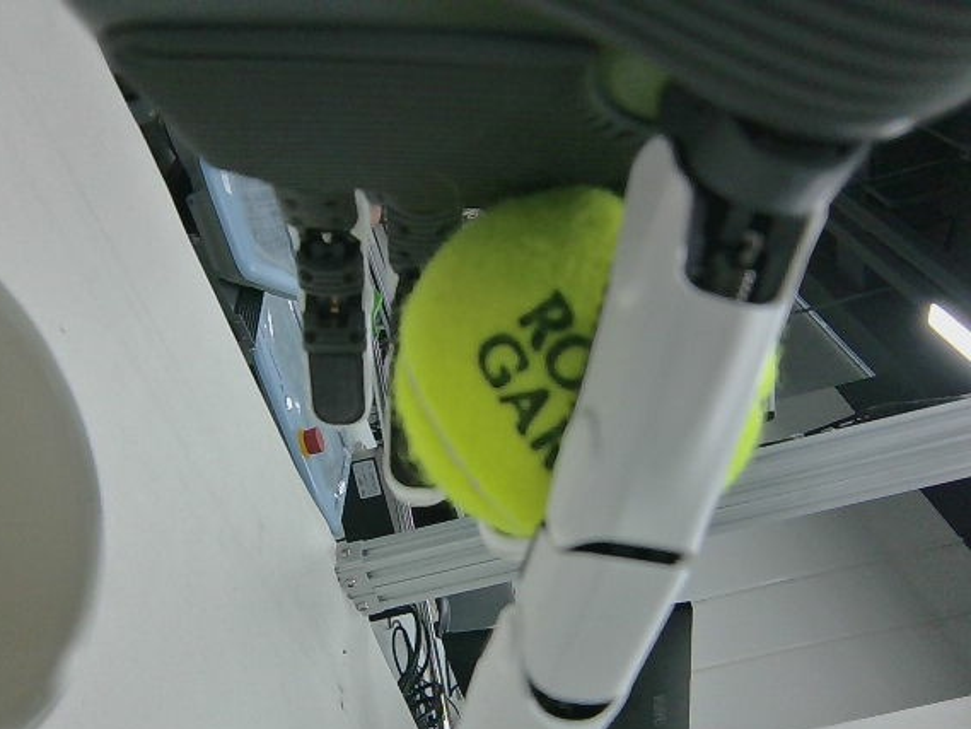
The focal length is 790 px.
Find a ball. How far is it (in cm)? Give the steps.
Position in the image: (502, 308)
Edge pixels: (450, 497), (534, 196)
Span in pixels = √((534 − 450)² + (497 − 196)²) = 313 px
Physical span ≈ 4.0 cm
Depth = focal length × physical span / span in pixels = 790 × 4.0 / 313 = 10.1 cm
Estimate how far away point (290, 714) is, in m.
0.506
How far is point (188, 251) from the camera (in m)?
0.527
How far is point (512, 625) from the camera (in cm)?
9.7
